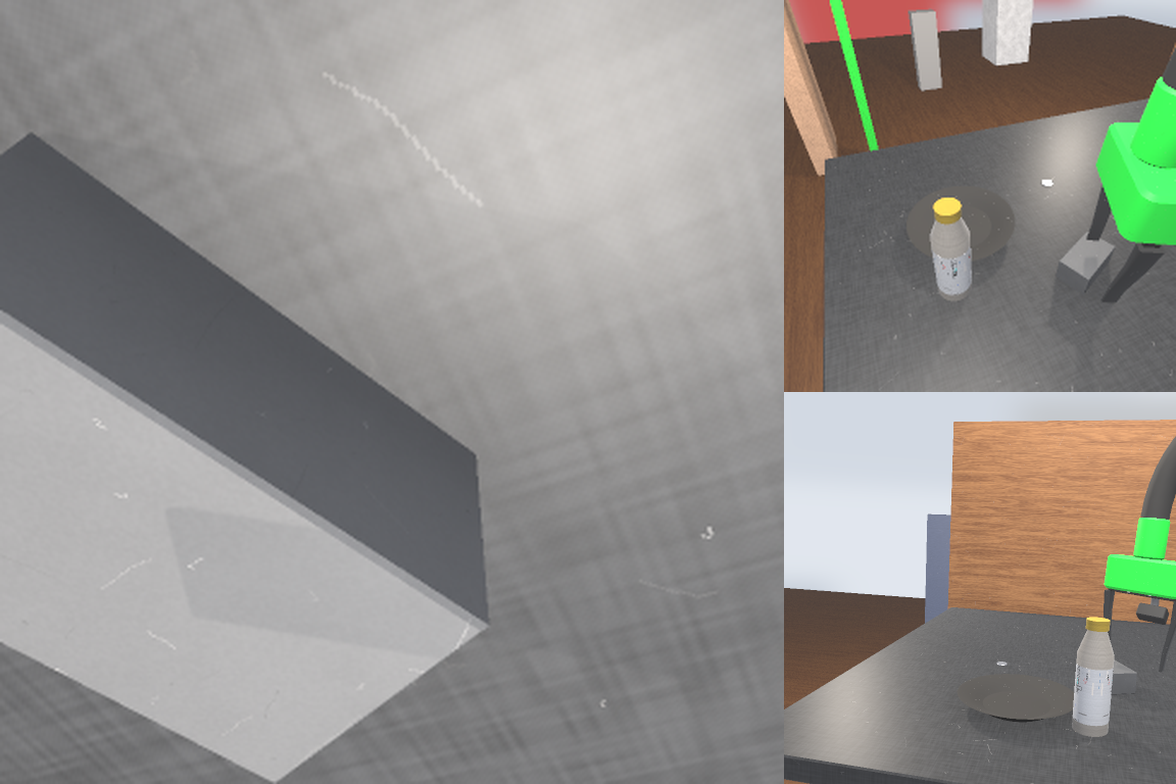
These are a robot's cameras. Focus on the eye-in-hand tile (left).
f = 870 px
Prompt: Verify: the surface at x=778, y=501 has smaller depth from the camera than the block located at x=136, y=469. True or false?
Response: false

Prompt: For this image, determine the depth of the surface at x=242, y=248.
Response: 11.9 cm or so.

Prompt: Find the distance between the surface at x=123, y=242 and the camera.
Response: Somewhere near 10.8 cm.

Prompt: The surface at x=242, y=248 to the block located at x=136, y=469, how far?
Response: About 3.8 cm, straight-line.

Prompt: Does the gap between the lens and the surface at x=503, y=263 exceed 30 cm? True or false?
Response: false

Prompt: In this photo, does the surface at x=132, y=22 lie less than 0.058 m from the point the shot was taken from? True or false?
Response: false

